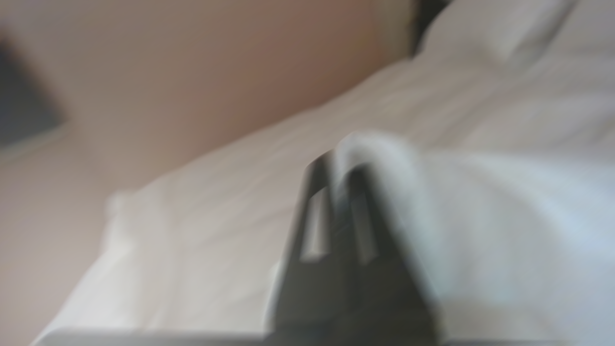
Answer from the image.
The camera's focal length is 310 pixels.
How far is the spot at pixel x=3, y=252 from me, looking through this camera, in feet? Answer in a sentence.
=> The spot at pixel x=3, y=252 lies at roughly 4.1 feet from the camera.
